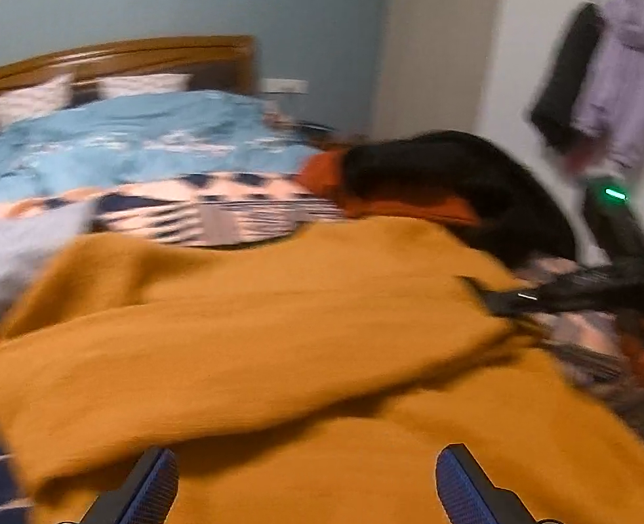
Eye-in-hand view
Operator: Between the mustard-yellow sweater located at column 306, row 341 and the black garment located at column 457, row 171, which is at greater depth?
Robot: the black garment
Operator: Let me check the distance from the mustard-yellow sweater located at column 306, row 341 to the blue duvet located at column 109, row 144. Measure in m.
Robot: 1.140 m
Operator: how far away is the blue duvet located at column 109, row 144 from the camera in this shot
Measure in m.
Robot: 1.104 m
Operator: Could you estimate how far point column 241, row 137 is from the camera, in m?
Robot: 1.529 m
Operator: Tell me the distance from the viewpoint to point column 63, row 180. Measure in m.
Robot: 0.872 m
